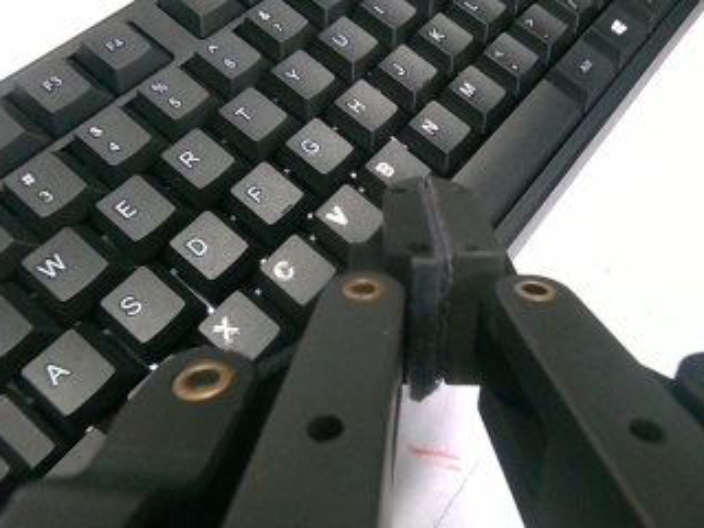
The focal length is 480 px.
Input: Order the keyboard at (199, 166) and the spot at (368, 408) by distance to the camera: which is closest?
Output: The spot at (368, 408)
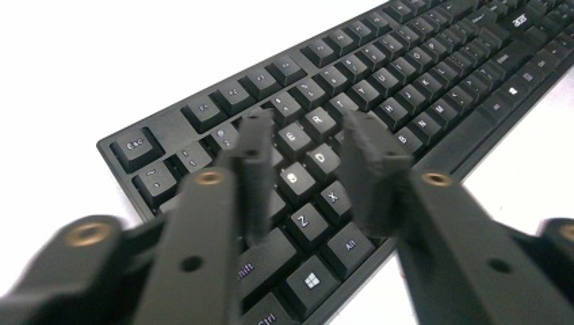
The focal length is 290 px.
Input: Order the spot at (81, 276) and the spot at (173, 106) by distance to the camera: which is closest?
Output: The spot at (81, 276)
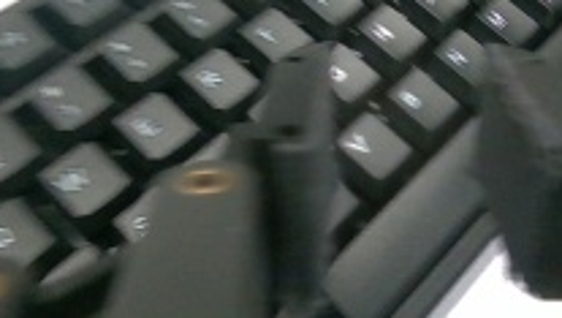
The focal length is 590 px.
Input: Order the spot at (207, 131) and the spot at (541, 137) by distance to the camera: which is closest?
Output: The spot at (541, 137)
